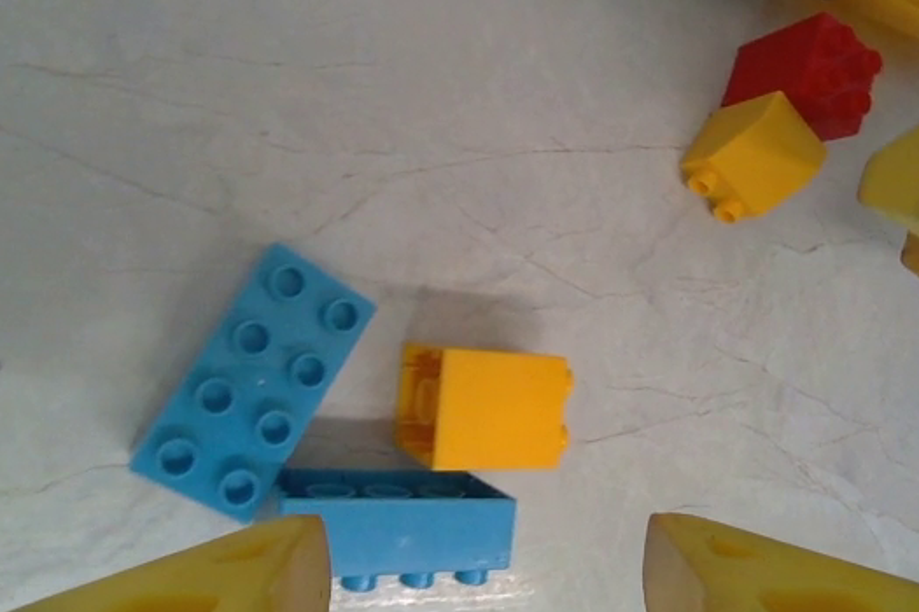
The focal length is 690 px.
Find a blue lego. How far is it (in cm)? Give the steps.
Pixel: (219, 443)
Endpoints: (187, 495), (323, 273)
Span in the image = sqrt((323 - 187)**2 + (495 - 273)**2) = 260 px
True span ~ 6.2 cm
Distance = focal length * true span / span in the image = 690 * 6.2 / 260 = 16.5 cm
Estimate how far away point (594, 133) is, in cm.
23.7
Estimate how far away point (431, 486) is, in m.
0.197
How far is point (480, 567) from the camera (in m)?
0.182
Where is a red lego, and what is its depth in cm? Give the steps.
Pixel: (814, 62)
Endpoints: (741, 48), (869, 91)
Span in the image = sqrt((869 - 741)**2 + (91 - 48)**2) = 135 px
True span ~ 4.9 cm
Distance = focal length * true span / span in the image = 690 * 4.9 / 135 = 25.0 cm
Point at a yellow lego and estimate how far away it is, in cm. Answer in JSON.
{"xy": [477, 411], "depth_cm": 18.1}
